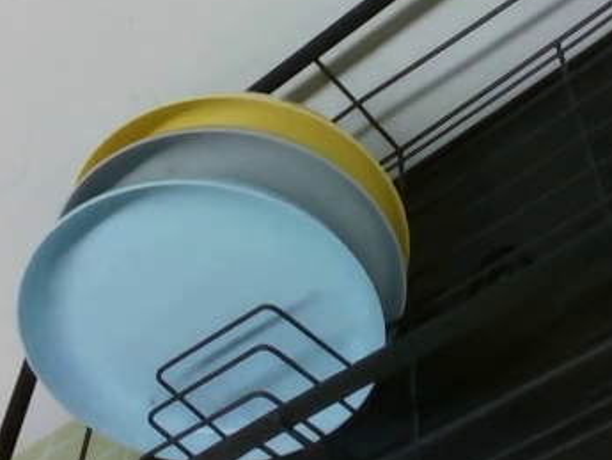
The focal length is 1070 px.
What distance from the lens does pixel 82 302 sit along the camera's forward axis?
1.878ft

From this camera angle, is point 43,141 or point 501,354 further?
point 43,141

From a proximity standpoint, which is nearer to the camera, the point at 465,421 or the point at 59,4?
the point at 465,421

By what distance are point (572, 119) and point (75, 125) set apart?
0.331 meters

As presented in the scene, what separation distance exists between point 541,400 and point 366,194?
5.49 inches

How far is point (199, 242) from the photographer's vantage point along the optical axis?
1.787ft

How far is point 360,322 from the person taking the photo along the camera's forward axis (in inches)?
21.98

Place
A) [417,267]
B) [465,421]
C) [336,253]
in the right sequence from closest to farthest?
[465,421] < [336,253] < [417,267]

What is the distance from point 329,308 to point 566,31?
0.283 m

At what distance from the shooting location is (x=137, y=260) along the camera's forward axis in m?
0.552

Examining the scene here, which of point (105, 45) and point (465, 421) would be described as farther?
point (105, 45)

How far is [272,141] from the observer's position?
1.803 ft

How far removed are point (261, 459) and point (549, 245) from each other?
197mm

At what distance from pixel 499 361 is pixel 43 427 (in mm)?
469

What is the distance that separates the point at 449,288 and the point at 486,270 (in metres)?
0.032

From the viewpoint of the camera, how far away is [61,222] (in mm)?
536

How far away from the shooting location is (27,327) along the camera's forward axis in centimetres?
57.6

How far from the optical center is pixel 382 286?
1.851 feet

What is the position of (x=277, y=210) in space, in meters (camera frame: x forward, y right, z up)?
(0.532, -0.014, 0.010)

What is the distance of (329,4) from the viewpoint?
26.97 inches

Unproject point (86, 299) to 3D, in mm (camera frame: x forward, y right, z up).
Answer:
(571, -115, -36)

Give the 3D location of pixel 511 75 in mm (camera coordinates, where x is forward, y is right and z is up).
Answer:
(717, 138, 104)

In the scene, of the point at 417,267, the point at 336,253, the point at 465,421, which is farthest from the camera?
the point at 417,267
